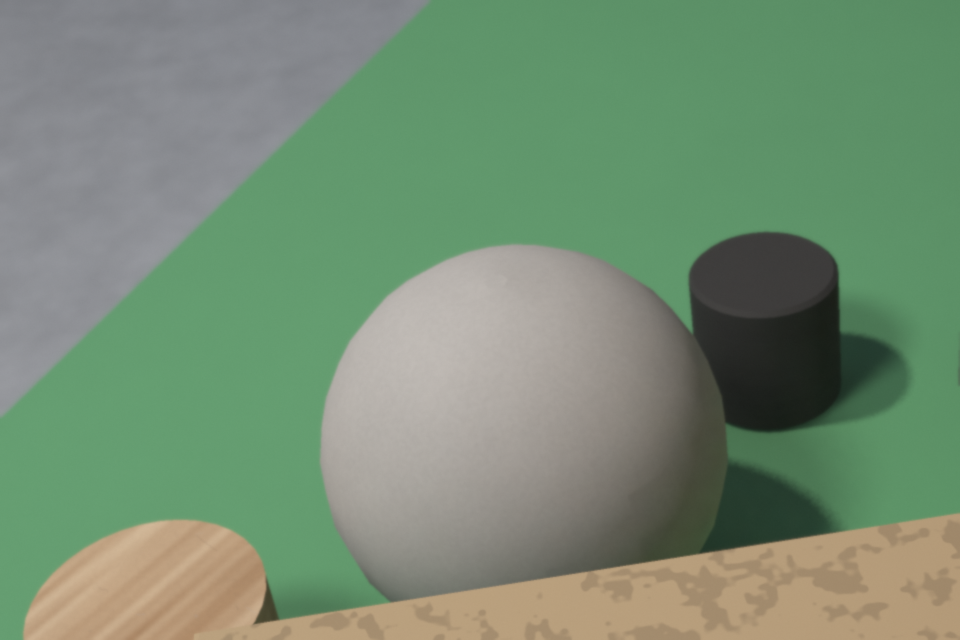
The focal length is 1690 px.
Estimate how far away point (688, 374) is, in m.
0.26
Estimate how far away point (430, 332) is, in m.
0.26
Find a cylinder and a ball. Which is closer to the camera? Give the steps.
Cylinder: at (769, 327), depth ~ 31.0 cm
Ball: at (520, 427), depth ~ 24.6 cm
Depths: 24.6 < 31.0
Closer to the camera: ball
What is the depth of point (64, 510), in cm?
33.5
